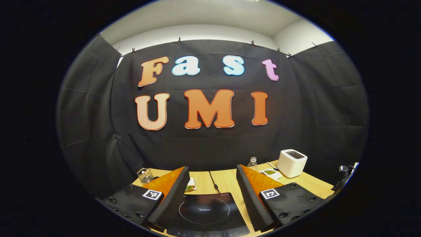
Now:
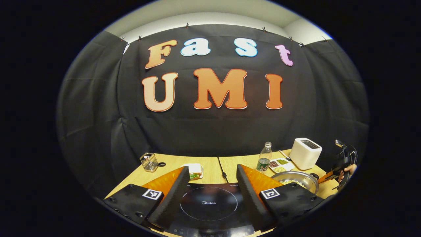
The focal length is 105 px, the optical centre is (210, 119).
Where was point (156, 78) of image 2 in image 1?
[148, 97]
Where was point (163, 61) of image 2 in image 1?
[155, 80]
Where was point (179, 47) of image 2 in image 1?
[171, 65]
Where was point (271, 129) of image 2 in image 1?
[257, 143]
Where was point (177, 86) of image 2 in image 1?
[168, 106]
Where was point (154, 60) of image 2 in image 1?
[147, 78]
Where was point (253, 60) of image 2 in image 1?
[239, 78]
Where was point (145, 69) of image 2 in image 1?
[138, 87]
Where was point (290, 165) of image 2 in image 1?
[278, 175]
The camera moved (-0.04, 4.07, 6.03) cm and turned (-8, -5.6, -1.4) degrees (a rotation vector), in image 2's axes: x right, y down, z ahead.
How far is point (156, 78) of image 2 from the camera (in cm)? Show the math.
Same point in image 1: (148, 97)
Lens distortion: too large to triangulate
Depth: about 66.1 cm
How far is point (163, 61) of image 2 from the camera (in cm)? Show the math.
Same point in image 1: (155, 80)
Lens distortion: too large to triangulate
Depth: about 65.9 cm
